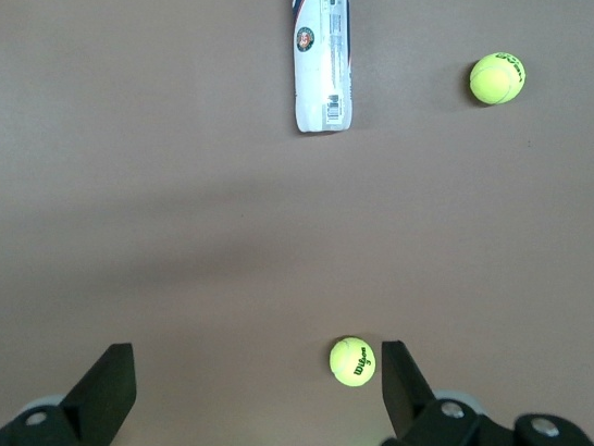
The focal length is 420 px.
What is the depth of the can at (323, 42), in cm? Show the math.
Actual span ≈ 7.2 cm
Endpoints: (293, 44), (349, 42)
Span in the image = √((349 - 293)² + (44 - 42)²) = 56 px
Distance = focal length · actual span / span in the image = 420 · 7.2 / 56 = 54.0 cm
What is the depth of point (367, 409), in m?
0.689
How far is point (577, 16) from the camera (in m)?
0.579
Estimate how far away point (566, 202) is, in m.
0.626
